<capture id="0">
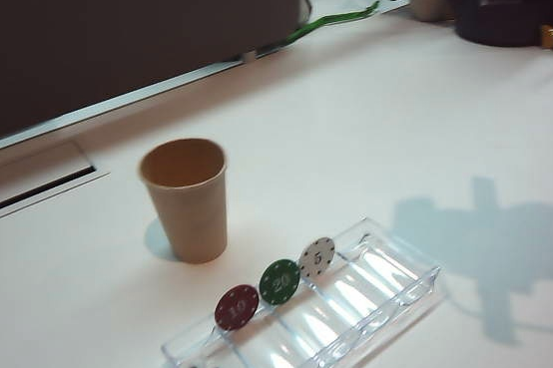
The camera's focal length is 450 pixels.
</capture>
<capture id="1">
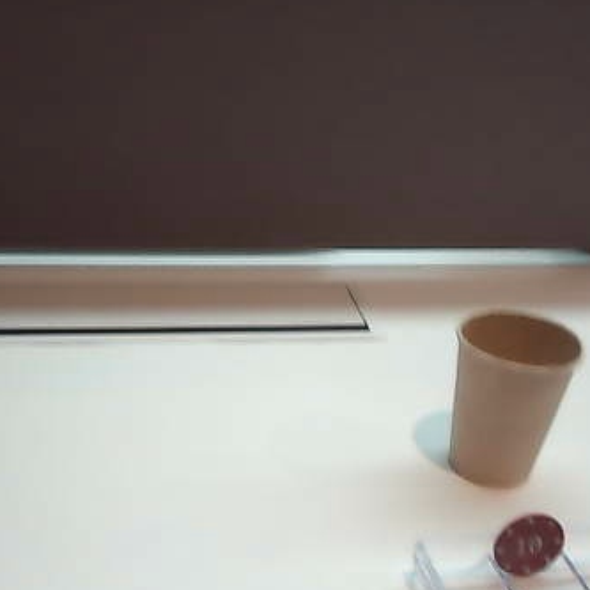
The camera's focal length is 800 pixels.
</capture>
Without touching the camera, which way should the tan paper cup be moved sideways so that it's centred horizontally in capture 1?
left

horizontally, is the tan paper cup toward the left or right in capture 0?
left

